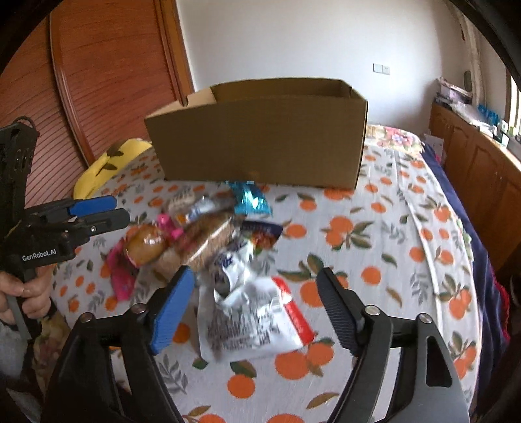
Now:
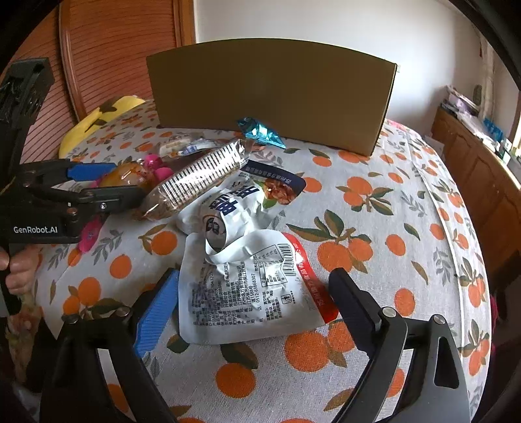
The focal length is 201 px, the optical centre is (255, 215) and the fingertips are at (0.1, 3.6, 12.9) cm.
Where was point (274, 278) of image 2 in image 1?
[264, 316]
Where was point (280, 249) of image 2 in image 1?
[269, 293]
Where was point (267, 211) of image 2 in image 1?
[257, 258]
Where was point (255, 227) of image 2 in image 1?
[251, 273]
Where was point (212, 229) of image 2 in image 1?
[219, 280]
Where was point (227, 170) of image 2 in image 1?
[224, 237]
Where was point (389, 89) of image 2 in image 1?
[363, 126]
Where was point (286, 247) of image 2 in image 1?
[274, 291]
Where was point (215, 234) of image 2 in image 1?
[222, 283]
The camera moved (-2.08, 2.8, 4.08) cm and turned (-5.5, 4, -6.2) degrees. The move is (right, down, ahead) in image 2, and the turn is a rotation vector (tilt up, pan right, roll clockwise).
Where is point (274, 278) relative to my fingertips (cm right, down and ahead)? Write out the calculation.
Match in image 1: (264, 316)
Lens distortion: small
Without the rotation = (264, 316) rotated by (5.5, -4, 6.2) degrees = (240, 293)
Disparity in x = 240 - 274 = -34 px
Pixels from centre = 240 - 255 = -15 px
Depth = (focal length · move right - pixels from centre · move ahead) / disparity = (201 · (-2.08) - (-15) · 4.08) / (-34) = (-418.08 - (-61.2)) / (-34) = -356.88 / (-34) = 10.5 cm
Right of the camera ≈ 1.1 cm
Down from the camera ≈ 3.4 cm
Offset = (right, down, depth) - fingertips = (1.1, 3.4, 10.5) - (0.1, 3.6, 12.9) = (1.0, -0.2, -2.4) cm
Would the fingertips close on that exact spot? yes
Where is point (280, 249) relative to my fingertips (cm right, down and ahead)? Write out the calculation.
Match in image 1: (269, 293)
Lens distortion: small
Without the rotation = (269, 293) rotated by (5.5, -4, 6.2) degrees = (248, 272)
Disparity in x = 248 - 280 = -32 px
Pixels from centre = 248 - 255 = -7 px
Depth = (focal length · move right - pixels from centre · move ahead) / disparity = (201 · (-2.08) - (-7) · 4.08) / (-32) = (-418.08 - (-28.56)) / (-32) = -389.52 / (-32) = 12.2 cm
Right of the camera = (x - centre x) · depth / focal length = (280 - 255) · 12.2 / 201 = 1.5 cm
Down from the camera = (y - centre y) · depth / focal length = (249 - 215) · 12.2 / 201 = 2.1 cm
Offset = (right, down, depth) - fingertips = (1.5, 2.1, 12.2) - (0.1, 3.6, 12.9) = (1.4, -1.5, -0.7) cm
Would the fingertips close on that exact spot? maybe
